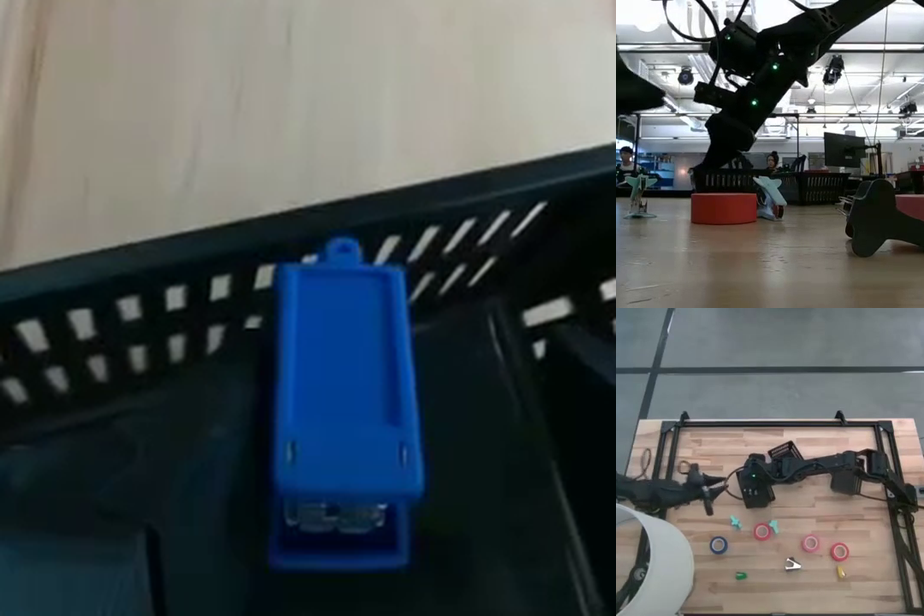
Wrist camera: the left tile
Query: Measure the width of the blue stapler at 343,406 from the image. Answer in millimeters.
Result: My estimate is 17 millimetres.
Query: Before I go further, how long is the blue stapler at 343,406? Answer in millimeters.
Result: Estimated 44 millimetres.
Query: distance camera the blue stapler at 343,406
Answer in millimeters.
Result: Around 91 millimetres.
